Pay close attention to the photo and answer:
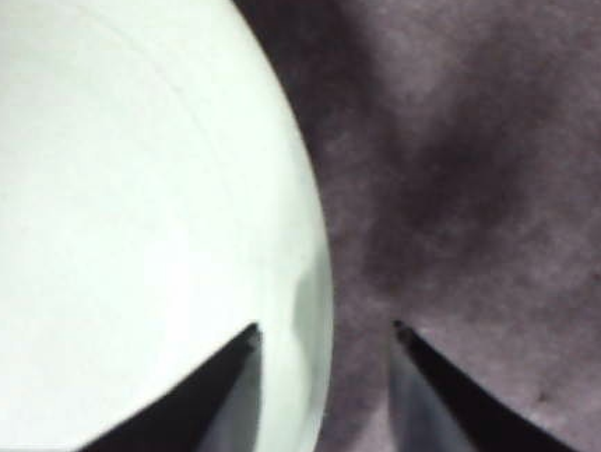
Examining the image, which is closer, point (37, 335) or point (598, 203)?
point (598, 203)

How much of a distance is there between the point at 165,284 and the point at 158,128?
3.8 centimetres

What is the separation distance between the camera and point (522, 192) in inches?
5.28

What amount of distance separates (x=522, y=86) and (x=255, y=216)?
0.063 metres

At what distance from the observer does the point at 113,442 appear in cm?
8.4

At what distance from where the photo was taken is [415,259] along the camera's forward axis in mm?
144

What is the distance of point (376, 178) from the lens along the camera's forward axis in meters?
0.143

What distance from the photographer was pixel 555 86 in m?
0.128

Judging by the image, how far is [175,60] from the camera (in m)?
0.138

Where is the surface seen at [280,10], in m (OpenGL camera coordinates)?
(-0.005, 0.049, -0.143)

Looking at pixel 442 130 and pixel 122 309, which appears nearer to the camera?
pixel 442 130

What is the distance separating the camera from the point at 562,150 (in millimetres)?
130

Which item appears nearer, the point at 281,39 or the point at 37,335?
the point at 281,39

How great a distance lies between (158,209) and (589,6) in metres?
0.104

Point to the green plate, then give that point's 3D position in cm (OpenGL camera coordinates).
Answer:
(59, 163), at (-6.1, 1.6, -16.3)

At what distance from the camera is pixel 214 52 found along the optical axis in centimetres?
12.7

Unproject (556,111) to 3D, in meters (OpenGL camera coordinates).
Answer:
(0.054, 0.024, -0.129)

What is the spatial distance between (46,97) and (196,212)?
50 millimetres
